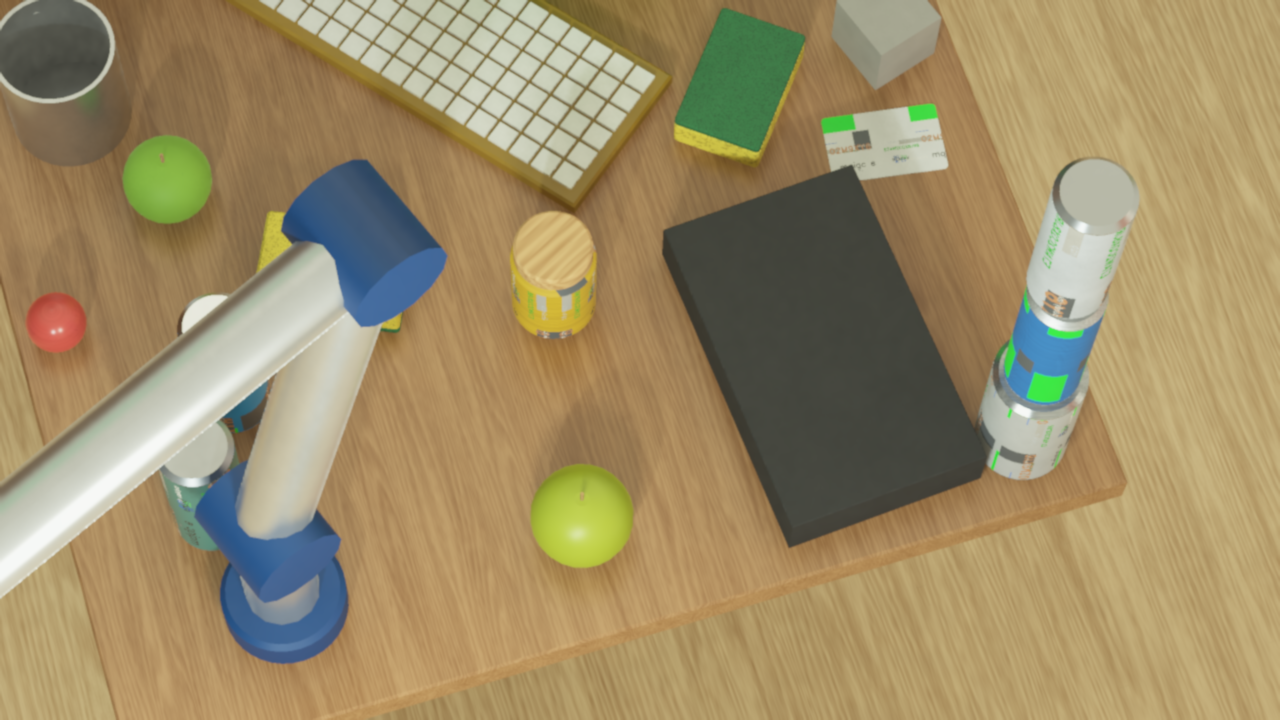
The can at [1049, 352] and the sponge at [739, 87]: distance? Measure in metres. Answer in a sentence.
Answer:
The 3D distance between the can at [1049, 352] and the sponge at [739, 87] comes to 0.39 meters.
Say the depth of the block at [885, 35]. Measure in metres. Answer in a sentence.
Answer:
The distance from the camera to the block at [885, 35] is 2.46 meters.
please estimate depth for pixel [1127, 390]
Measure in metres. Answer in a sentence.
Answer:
The depth at pixel [1127, 390] is 3.40 meters.
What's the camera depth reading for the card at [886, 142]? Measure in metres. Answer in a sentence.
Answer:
The estimated depth of the card at [886, 142] from the camera is 2.48 meters.
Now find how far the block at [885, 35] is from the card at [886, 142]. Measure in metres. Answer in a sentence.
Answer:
The block at [885, 35] lies at a distance from the card at [886, 142] of about 0.08 meters.
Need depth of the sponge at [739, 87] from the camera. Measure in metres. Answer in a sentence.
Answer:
The camera is separated from the sponge at [739, 87] by 2.47 meters.
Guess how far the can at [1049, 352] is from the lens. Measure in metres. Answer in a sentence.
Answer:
The camera sees the can at [1049, 352] at a depth of 2.19 meters.
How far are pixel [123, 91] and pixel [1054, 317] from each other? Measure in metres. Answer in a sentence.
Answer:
Taking depth into account, pixel [123, 91] and pixel [1054, 317] are 0.72 meters apart.
